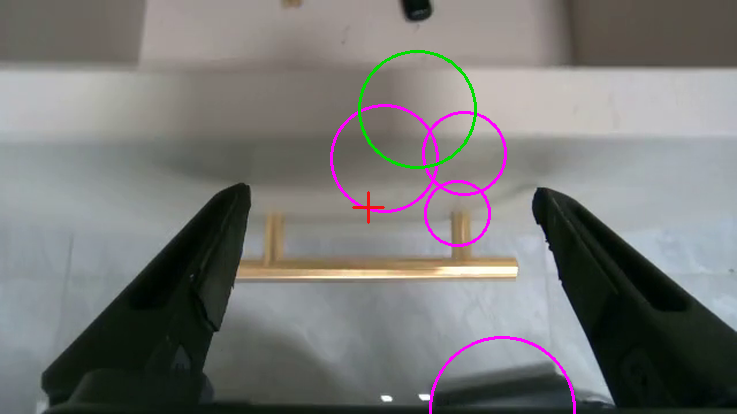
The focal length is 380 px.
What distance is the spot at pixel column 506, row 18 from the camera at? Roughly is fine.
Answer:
I'd estimate 30 cm.
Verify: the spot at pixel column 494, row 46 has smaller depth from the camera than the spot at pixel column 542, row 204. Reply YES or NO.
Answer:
NO
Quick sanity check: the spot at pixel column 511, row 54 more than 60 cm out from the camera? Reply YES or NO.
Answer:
NO
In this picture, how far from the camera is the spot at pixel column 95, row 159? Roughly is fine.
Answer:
It's roughly 10 cm from the lens.
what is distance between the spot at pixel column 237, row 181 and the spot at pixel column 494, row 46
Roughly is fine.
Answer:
My estimate is 25 cm.
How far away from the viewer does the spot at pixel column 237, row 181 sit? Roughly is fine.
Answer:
Around 12 cm.
